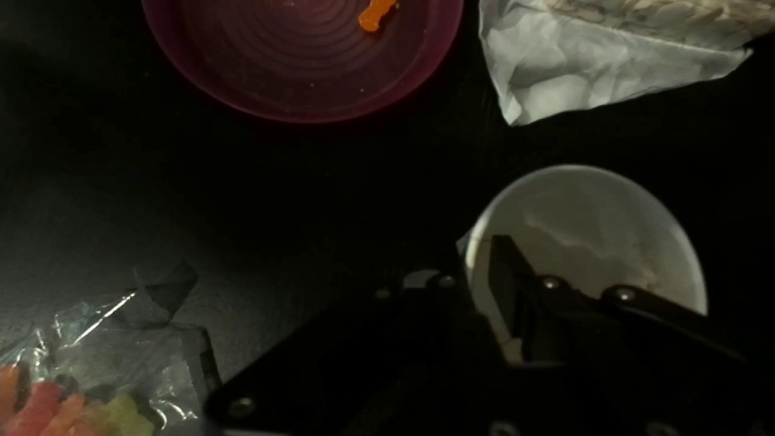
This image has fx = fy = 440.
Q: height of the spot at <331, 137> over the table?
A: Approximately 0 mm
